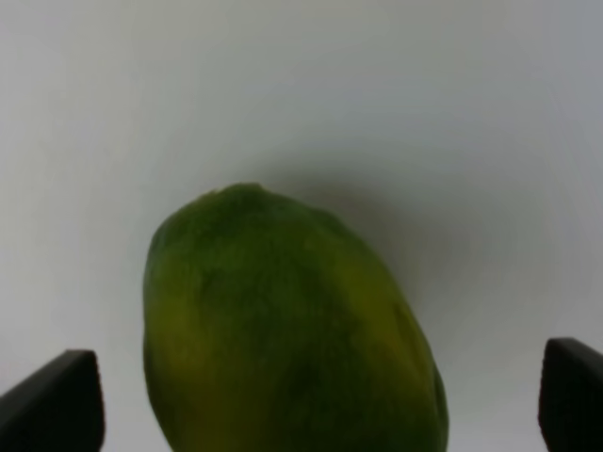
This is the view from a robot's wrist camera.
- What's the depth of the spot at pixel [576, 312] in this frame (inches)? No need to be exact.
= 7
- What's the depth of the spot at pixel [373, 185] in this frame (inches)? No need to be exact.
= 7
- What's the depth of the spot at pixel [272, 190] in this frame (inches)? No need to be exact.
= 7
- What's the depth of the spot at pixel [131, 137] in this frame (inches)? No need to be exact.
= 6
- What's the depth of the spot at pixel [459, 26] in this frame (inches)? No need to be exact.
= 6
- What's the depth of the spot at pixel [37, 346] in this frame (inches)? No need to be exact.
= 7
